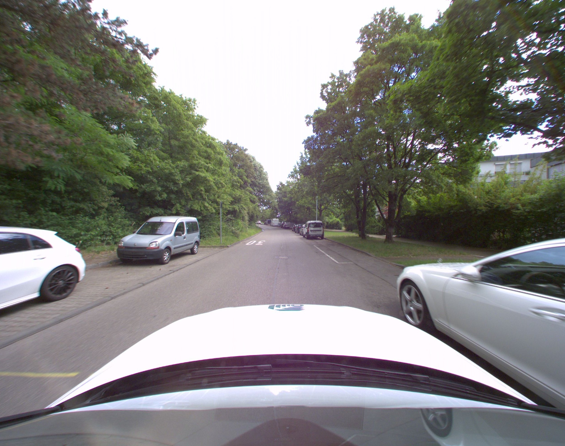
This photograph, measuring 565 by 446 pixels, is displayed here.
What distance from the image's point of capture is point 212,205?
15795 millimetres

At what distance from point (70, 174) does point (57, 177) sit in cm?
206

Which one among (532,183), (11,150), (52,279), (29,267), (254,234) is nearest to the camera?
(29,267)

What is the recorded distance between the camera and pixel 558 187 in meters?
8.65

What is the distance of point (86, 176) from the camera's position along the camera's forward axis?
9.02m

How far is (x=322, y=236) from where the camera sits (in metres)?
21.4

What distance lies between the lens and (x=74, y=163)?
29.6ft

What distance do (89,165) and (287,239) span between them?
50.5 ft

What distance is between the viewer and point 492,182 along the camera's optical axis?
11171mm

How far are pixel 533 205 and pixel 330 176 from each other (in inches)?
448

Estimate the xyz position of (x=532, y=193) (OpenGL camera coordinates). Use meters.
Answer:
(12.04, 1.40, -10.44)

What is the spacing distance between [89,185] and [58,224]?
5.92 ft

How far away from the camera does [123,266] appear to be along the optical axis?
761 centimetres

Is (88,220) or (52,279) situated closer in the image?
(52,279)

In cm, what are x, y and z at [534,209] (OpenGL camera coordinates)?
(1080, 59, -930)

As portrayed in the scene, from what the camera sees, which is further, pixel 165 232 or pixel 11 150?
pixel 165 232

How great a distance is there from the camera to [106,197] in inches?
423

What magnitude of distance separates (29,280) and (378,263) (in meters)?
9.07

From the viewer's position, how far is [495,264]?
2150mm

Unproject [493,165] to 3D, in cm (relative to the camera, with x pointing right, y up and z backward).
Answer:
(2067, 560, -2128)

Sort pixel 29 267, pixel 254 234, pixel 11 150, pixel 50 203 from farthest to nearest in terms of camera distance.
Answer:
pixel 254 234
pixel 50 203
pixel 11 150
pixel 29 267

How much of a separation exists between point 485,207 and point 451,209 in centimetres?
258

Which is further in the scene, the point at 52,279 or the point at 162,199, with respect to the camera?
the point at 162,199
